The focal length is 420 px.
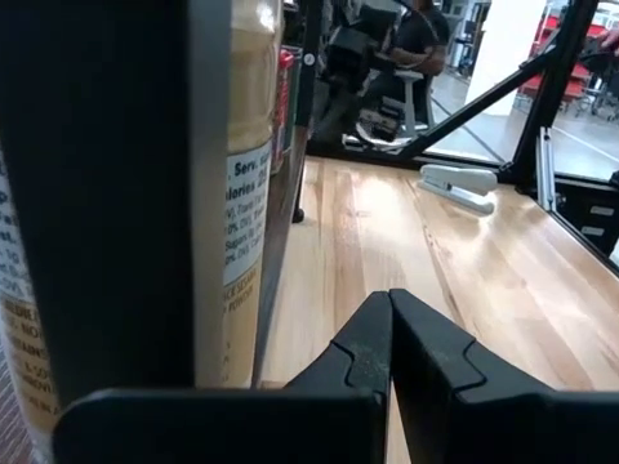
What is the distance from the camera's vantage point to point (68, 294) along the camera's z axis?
0.064 m

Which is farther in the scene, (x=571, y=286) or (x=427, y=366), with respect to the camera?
(x=571, y=286)

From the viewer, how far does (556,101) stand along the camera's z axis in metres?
0.673

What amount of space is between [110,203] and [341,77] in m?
0.502

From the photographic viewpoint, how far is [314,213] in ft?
1.707

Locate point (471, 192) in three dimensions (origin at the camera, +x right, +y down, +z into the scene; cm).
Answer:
(25.3, -6.2, 63.1)

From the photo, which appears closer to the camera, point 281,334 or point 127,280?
point 127,280

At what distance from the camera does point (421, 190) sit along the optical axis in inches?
25.68

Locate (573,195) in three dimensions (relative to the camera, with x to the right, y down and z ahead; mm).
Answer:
(503, -71, 747)

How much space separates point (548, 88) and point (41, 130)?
2.583ft

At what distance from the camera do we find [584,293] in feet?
1.404

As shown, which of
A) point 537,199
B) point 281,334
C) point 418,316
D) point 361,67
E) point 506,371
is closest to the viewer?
point 506,371

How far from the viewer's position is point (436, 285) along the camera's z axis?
0.407 m

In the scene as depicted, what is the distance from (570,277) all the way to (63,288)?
51.8 cm

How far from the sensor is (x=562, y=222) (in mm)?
607

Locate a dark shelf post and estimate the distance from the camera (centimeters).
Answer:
(79, 195), 5.8 centimeters

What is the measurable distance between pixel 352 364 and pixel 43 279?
4.7cm

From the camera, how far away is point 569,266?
1.574 ft
